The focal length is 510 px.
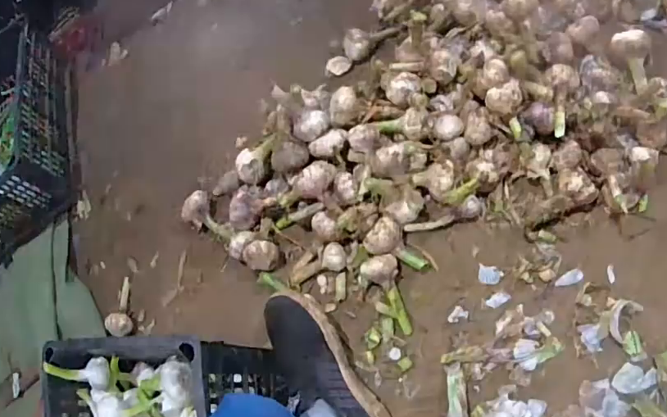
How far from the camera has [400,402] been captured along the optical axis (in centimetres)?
67.0

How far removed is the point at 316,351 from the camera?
0.672 metres

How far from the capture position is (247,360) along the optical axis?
0.655 metres

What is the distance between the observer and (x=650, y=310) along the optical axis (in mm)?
575
